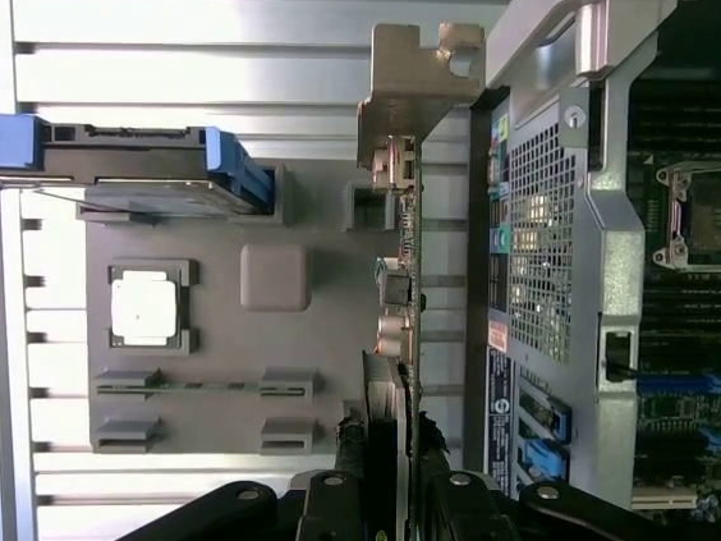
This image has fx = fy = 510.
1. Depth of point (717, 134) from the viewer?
13.4 in
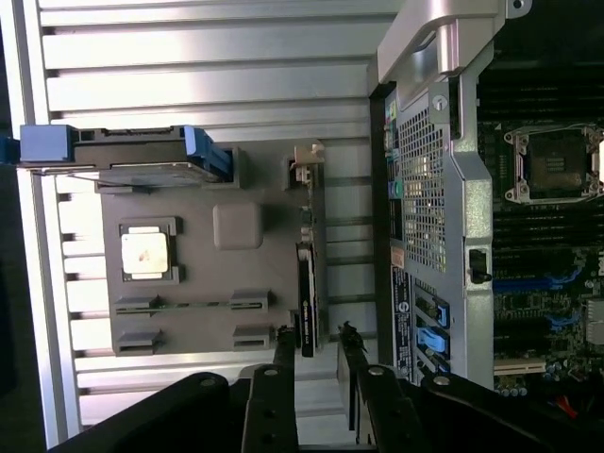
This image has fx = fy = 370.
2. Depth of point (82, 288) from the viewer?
14.7 in
